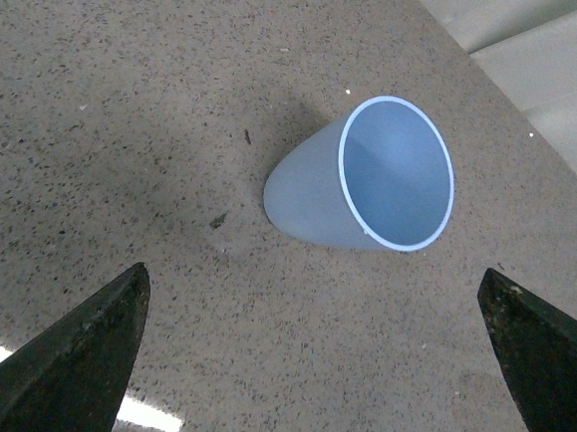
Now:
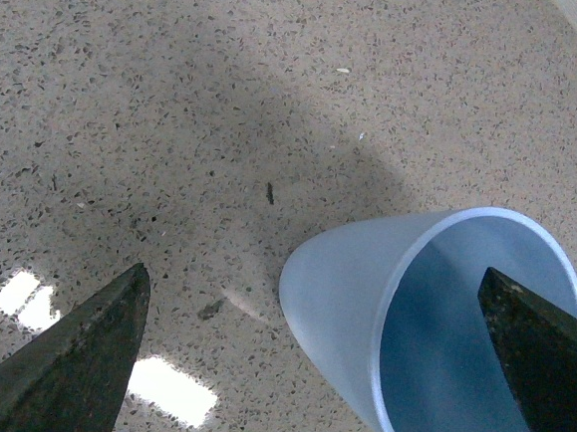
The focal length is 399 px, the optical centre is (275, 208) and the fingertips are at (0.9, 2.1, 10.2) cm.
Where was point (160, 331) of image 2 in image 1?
[185, 238]
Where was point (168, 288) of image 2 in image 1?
[187, 206]
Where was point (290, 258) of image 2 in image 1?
[267, 181]
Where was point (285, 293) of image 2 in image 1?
[269, 205]
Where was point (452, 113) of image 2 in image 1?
[362, 78]
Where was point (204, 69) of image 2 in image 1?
[190, 51]
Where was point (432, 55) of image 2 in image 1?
[342, 37]
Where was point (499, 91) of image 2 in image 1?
[392, 61]
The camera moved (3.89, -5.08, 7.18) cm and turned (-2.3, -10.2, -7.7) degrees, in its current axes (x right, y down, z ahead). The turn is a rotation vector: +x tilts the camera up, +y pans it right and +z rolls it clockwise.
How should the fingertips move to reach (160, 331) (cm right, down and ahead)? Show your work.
Match in image 1: (185, 238)
Lens distortion: small
Without the rotation = (185, 238) rotated by (2.3, 10.2, 7.7) degrees = (255, 214)
Disparity in y = 214 - 331 = -117 px
Pixels from centre = 214 - 208 = 6 px
Depth = (focal length × move down - pixels from centre × move ahead) / disparity = (399 × (-5.08) - 6 × 7.18) / (-117) = (-2026.92 - 43.08) / (-117) = -2070 / (-117) = 17.7 cm
Right of the camera = (x - centre x) × depth / focal length = (160 - 275) × 17.7 / 399 = -5.1 cm
Down from the camera = (y - centre y) × depth / focal length = (331 - 208) × 17.7 / 399 = 5.5 cm
Offset = (right, down, depth) - fingertips = (-5.1, 5.5, 17.7) - (0.9, 2.1, 10.2) = (-6.0, 3.4, 7.5) cm
Between the fingers? no
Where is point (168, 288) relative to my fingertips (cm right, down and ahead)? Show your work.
Match in image 1: (187, 206)
Lens distortion: small
Without the rotation = (187, 206) rotated by (2.3, 10.2, 7.7) degrees = (261, 183)
Disparity in y = 183 - 288 = -105 px
Pixels from centre = 183 - 208 = -25 px
Depth = (focal length × move down - pixels from centre × move ahead) / disparity = (399 × (-5.08) - (-25) × 7.18) / (-105) = (-2026.92 - (-179.5)) / (-105) = -1847.42 / (-105) = 17.6 cm
Right of the camera = (x - centre x) × depth / focal length = (168 - 275) × 17.6 / 399 = -4.7 cm
Down from the camera = (y - centre y) × depth / focal length = (288 - 208) × 17.6 / 399 = 3.5 cm
Offset = (right, down, depth) - fingertips = (-4.7, 3.5, 17.6) - (0.9, 2.1, 10.2) = (-5.6, 1.4, 7.4) cm
Between the fingers? no
